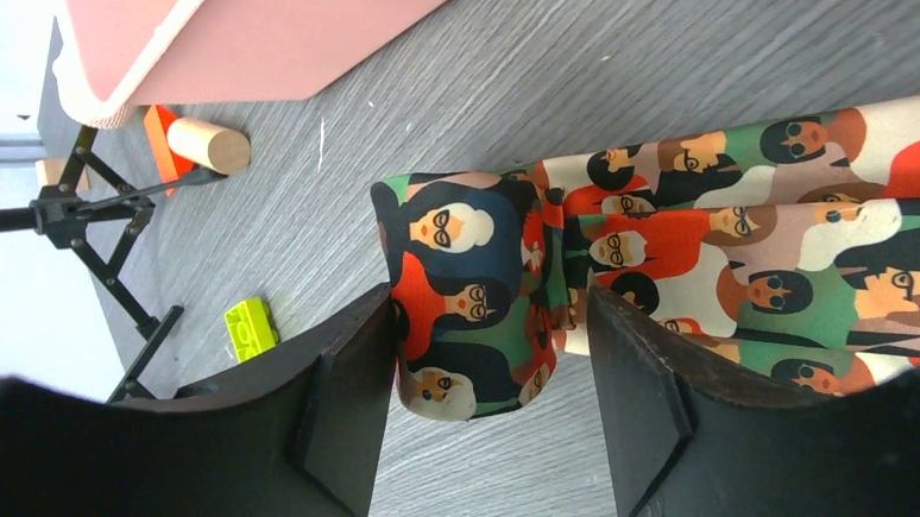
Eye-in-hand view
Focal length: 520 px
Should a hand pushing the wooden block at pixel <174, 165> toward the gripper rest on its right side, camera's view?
No.

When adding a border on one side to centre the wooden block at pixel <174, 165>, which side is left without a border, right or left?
Right.

